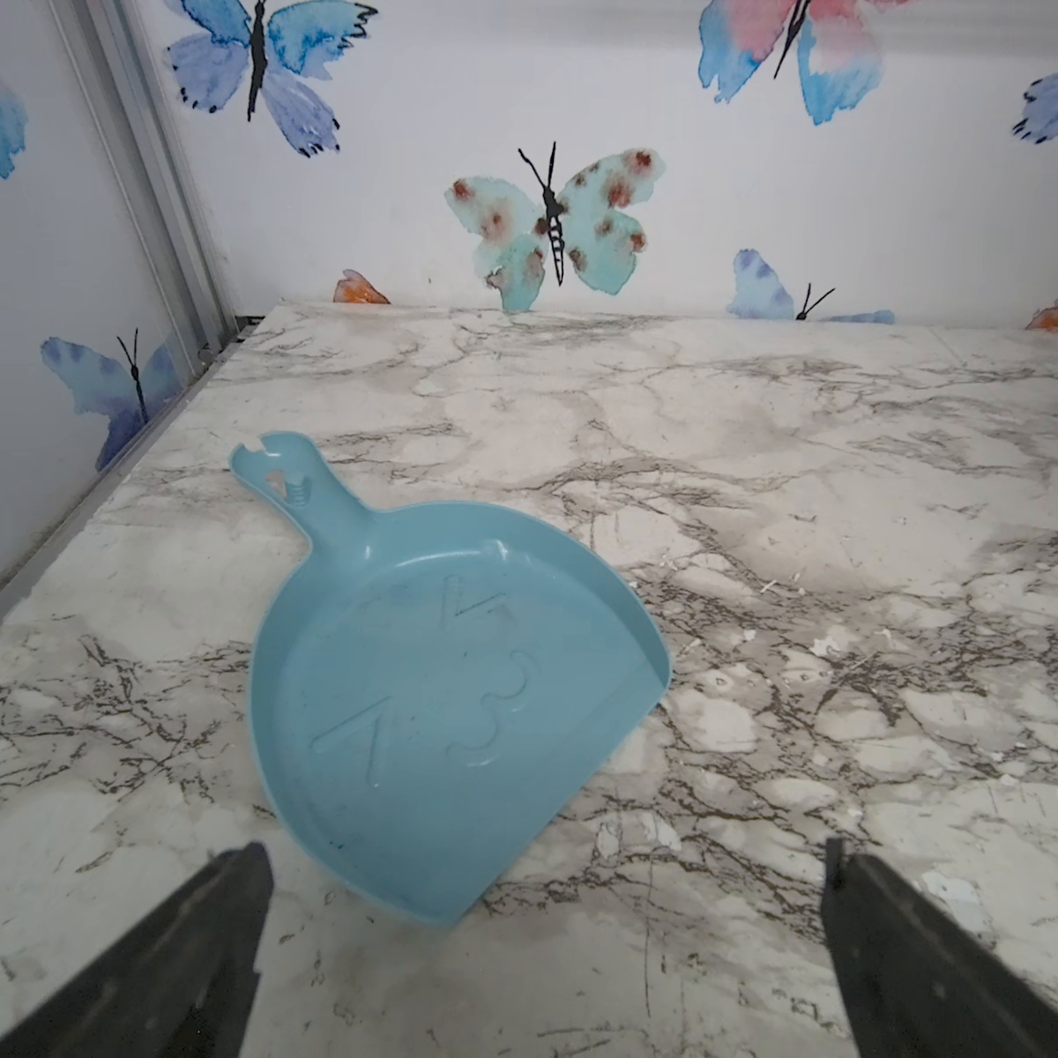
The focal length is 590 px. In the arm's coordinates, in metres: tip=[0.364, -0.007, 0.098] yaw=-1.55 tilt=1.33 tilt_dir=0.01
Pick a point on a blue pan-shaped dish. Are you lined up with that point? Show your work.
Blue pan-shaped dish: pixel (460, 659)
Where the gripper would land, going straight down: (532, 1028)
Offset right in the picture ≈ -0.029 m
Offset up in the picture ≈ 0.107 m
Picture right, in the arm's axes = (cos(yaw), sin(yaw)) = (cos(-1.55), sin(-1.55)) = (0.021, -1.000)
Picture up, in the arm's axes = (-sin(yaw), cos(yaw)) = (1.000, 0.021)
Move = offset right × picture right + offset up × picture up = -0.029 × (0.021, -1.000) + 0.107 × (1.000, 0.021) = (0.106, 0.031) m
Goal = tip + move = (0.364, -0.007) + (0.106, 0.031) = (0.470, 0.024) m
Distance to move = √(0.106² + 0.031²) = 0.110 m
Lined up (within 0.02 m)? 0.110 ≥ 0.02, so no
